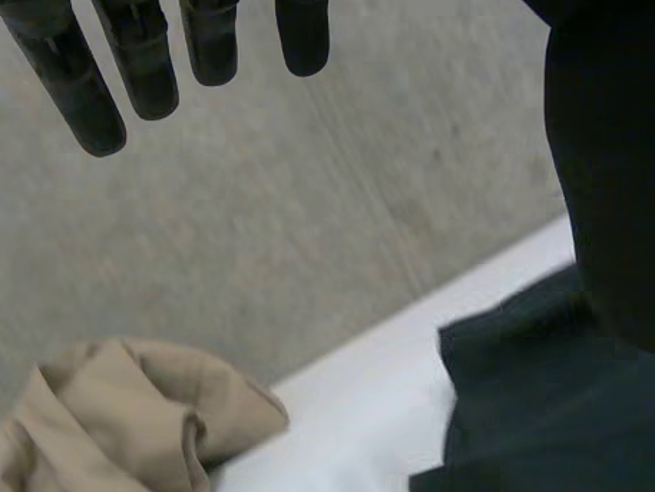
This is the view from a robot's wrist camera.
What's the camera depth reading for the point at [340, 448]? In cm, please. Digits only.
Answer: 42.8
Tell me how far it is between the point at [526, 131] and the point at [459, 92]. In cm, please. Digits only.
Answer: 10.3
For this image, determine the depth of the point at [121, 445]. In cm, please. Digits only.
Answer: 41.3
